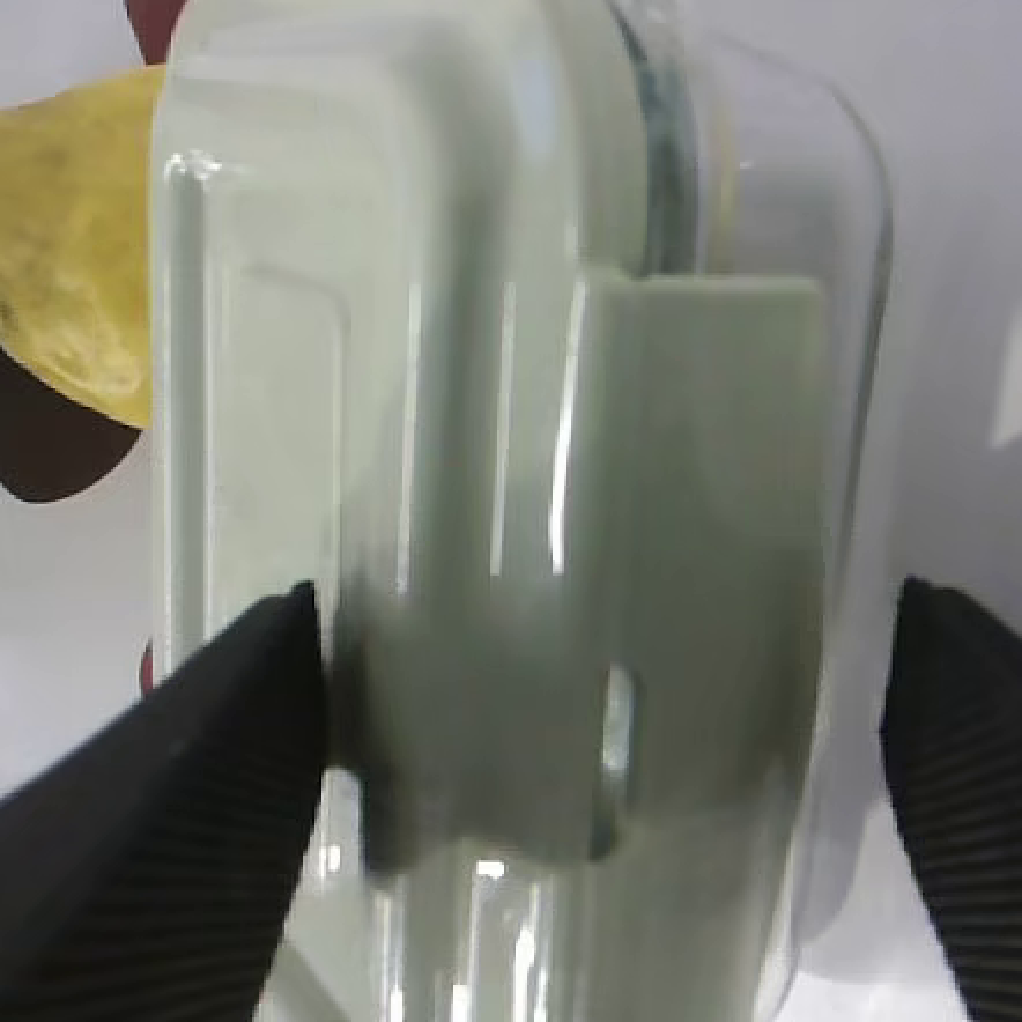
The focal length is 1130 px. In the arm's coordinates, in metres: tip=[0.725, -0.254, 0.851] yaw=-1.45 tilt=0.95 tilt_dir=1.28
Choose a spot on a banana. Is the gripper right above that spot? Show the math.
Banana: pixel (17, 206)
Where the gripper would land: (605, 663)
Offset right in the image ≈ -0.153 m
Offset up in the image ≈ 0.058 m
Image right, in the arm's axes = (cos(yaw), sin(yaw)) = (cos(-1.45), sin(-1.45)) = (0.121, -0.993)
Image up, in the arm's axes = (-sin(yaw), cos(yaw)) = (0.993, 0.121)
Move = offset right * image right + offset up * image up = -0.153 * (0.121, -0.993) + 0.058 * (0.993, 0.121) = (0.039, 0.159) m
Goal = tip + move = (0.725, -0.254) + (0.039, 0.159) = (0.764, -0.095) m
Distance to move = sqrt(0.039^2 + 0.159^2) = 0.164 m
Lined up (within 0.02 m)? 0.164 >= 0.02, so no
